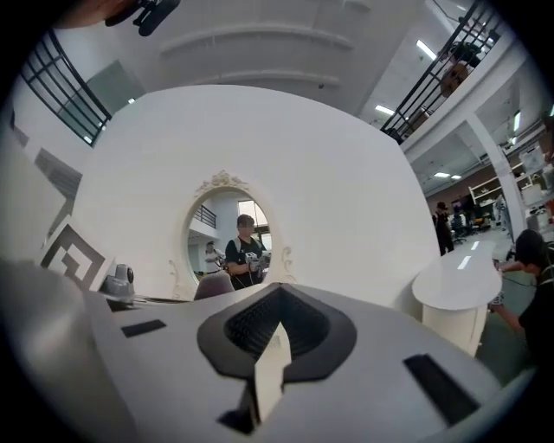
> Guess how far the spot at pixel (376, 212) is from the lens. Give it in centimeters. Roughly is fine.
Somewhere near 73cm.
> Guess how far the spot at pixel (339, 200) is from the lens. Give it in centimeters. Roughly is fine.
Somewhere near 71cm.
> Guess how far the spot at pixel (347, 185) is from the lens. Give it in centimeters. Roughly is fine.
Somewhere near 75cm.
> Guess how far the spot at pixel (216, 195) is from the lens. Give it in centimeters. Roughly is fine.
Somewhere near 67cm.
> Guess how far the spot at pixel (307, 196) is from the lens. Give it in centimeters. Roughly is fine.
Somewhere near 69cm.
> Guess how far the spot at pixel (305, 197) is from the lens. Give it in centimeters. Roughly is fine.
Somewhere near 69cm.
